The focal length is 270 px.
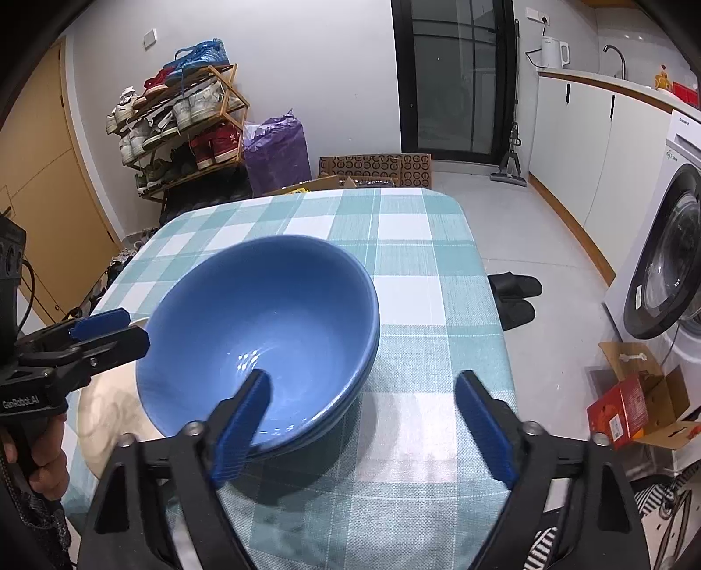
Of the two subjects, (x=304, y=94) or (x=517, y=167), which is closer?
(x=304, y=94)

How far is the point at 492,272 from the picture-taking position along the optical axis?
3.110 ft

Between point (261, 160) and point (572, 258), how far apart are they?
139.2 cm

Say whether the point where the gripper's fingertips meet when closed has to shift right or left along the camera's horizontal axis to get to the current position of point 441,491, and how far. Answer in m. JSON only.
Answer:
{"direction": "right", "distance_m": 0.056}

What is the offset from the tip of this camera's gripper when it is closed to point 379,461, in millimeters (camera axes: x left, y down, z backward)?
(-11, 82, -48)

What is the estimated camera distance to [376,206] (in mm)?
437

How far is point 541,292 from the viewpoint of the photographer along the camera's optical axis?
33.59 inches

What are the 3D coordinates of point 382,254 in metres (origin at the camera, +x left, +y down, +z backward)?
(-0.025, -0.063, -0.345)

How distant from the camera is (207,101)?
65.9 centimetres

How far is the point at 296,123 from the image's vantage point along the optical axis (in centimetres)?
83.1

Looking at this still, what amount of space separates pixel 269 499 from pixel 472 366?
8.11 inches

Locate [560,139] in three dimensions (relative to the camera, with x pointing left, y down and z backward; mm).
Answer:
(-1131, -939, -1001)

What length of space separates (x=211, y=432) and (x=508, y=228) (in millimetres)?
1392

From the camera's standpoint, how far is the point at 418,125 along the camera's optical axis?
4.832 feet

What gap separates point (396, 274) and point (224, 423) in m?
0.268

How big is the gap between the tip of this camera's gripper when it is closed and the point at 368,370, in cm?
0.4

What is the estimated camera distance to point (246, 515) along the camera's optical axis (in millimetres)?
146

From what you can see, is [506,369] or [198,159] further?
[198,159]

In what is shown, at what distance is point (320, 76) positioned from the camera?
2.619 feet

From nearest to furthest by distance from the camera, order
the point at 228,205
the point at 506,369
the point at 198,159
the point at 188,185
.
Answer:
the point at 506,369, the point at 228,205, the point at 198,159, the point at 188,185

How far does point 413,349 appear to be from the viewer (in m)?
0.244

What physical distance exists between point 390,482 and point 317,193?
1.624 ft

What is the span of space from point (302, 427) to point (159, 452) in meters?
0.062

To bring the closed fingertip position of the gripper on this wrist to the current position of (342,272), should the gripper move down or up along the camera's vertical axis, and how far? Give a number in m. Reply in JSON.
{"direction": "up", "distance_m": 0.058}

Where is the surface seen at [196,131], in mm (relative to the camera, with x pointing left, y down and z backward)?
(701, -723, -795)

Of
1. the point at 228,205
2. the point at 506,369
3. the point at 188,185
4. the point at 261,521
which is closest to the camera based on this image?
the point at 261,521

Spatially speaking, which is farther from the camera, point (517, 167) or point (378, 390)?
point (517, 167)
